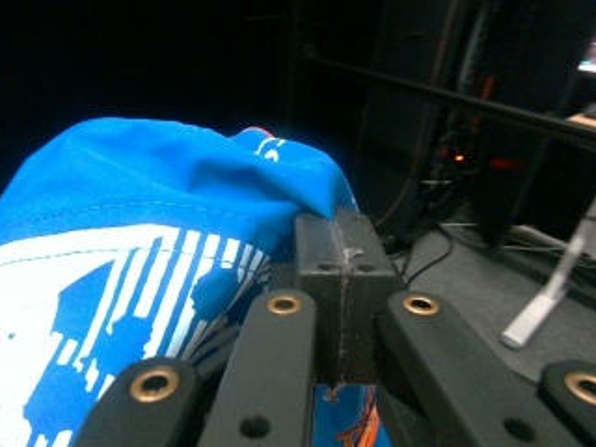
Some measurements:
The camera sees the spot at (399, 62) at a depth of 133.0 cm.
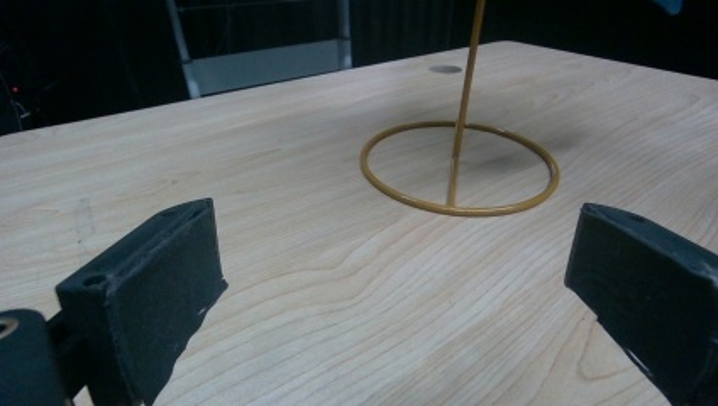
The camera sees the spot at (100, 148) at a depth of 34.5 cm.
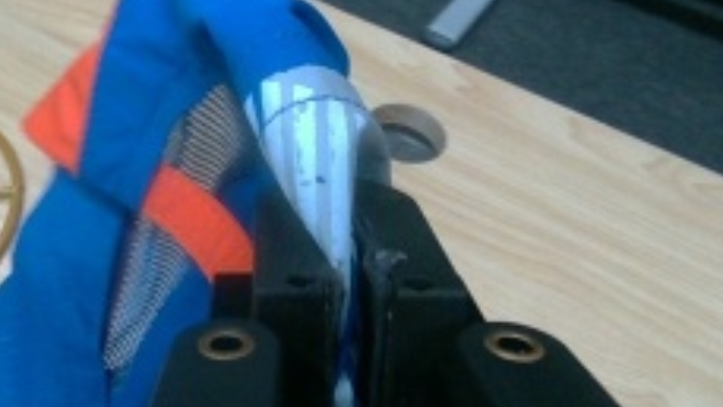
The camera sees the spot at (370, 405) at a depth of 8.6 cm.
